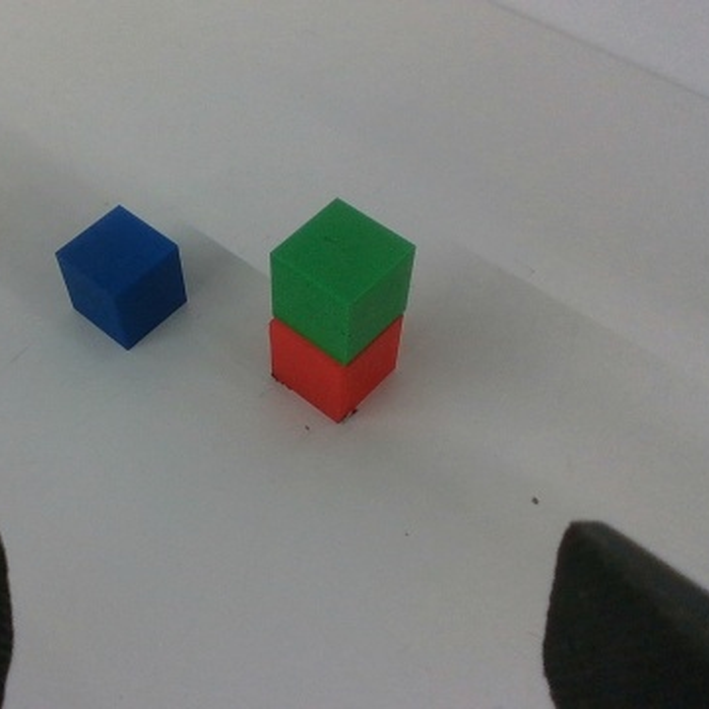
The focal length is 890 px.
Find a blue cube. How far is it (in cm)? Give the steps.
Location: (119, 262)
Opposite edges: (87, 231), (162, 320)
Size in pixels = √((162 - 87)² + (320 - 231)²) = 116 px
Physical size ≈ 6.6 cm
Distance from the camera = focal length · physical size / size in pixels = 890 · 6.6 / 116 = 50.6 cm
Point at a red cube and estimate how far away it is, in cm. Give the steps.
Location: (333, 385)
Opposite edges: (273, 370), (393, 368)
Size in pixels = √((393 - 273)² + (370 - 368)²) = 120 px
Physical size ≈ 6.5 cm
Distance from the camera = focal length · physical size / size in pixels = 890 · 6.5 / 120 = 48.2 cm
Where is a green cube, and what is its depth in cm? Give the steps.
Location: (341, 264)
Opposite edges: (300, 334), (378, 225)
Size in pixels = √((378 - 300)² + (334 - 225)²) = 134 px
Physical size ≈ 6.5 cm
Distance from the camera = focal length · physical size / size in pixels = 890 · 6.5 / 134 = 43.2 cm
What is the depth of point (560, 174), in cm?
57.4
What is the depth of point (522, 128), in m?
0.598
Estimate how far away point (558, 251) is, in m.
0.539
